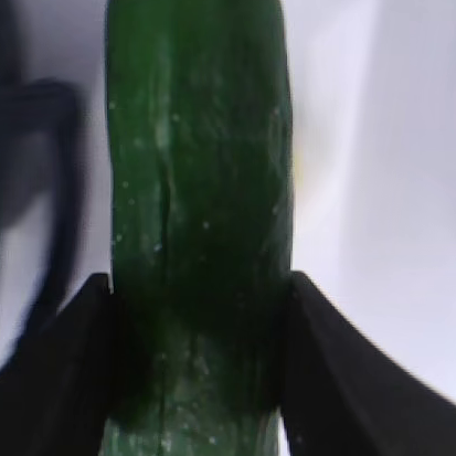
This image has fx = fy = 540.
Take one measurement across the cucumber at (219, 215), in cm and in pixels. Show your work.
Real size ≈ 3.4 cm
Opposite edges: (112, 214), (291, 216)
Apparent size = sqrt((291 - 112)^2 + (216 - 214)^2) = 179 px
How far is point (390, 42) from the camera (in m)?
0.19
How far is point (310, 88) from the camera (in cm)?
19.9
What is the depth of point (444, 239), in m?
0.20
